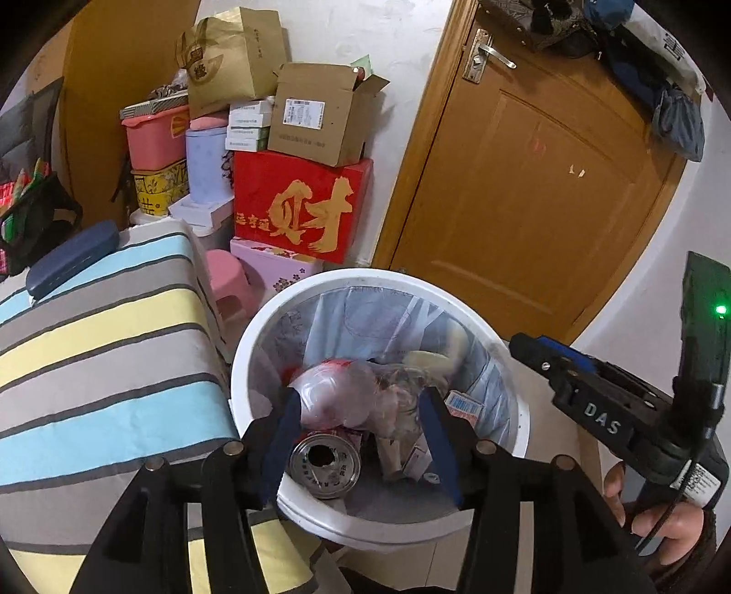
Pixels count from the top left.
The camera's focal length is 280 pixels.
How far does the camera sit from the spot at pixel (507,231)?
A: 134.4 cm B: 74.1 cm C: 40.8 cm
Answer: B
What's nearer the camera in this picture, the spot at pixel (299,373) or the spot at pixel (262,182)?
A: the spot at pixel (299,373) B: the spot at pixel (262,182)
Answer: A
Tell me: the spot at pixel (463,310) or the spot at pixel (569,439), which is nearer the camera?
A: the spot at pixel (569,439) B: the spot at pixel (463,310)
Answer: B
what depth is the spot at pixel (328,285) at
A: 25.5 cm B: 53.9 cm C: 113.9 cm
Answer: A
